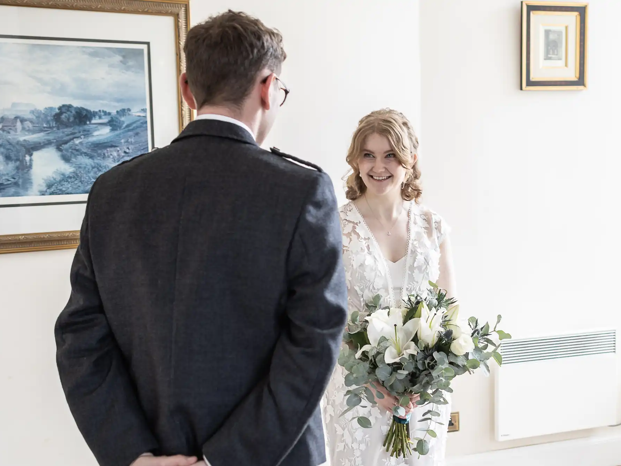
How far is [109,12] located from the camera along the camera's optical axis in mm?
2094

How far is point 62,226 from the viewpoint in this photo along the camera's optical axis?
2.12 metres

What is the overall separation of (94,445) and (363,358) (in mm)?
796

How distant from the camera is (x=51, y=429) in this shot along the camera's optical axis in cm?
216

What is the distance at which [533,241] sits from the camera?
2.90 meters

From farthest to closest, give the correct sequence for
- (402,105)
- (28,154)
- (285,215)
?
(402,105) → (28,154) → (285,215)

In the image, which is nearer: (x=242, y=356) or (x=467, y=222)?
(x=242, y=356)

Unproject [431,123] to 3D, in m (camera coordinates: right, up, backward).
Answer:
(0.55, 0.49, -2.70)

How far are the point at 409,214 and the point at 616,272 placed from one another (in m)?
1.48

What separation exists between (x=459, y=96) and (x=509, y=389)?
1394 millimetres

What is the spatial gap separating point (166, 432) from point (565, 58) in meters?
2.53

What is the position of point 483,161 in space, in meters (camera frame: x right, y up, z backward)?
(0.81, 0.33, -2.78)

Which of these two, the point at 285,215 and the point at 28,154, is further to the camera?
the point at 28,154

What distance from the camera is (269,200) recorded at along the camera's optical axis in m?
1.05

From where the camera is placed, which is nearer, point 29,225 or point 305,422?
point 305,422

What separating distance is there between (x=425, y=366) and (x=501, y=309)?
1.39 m

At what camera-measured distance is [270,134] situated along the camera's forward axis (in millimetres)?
2329

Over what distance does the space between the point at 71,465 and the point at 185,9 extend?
5.67ft

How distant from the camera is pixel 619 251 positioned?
9.90 feet

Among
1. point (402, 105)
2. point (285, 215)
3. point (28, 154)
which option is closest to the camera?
point (285, 215)

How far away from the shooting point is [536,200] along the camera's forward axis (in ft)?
9.47

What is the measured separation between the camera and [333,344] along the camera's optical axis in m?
1.07

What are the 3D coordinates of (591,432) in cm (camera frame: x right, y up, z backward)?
(144, -103, -307)
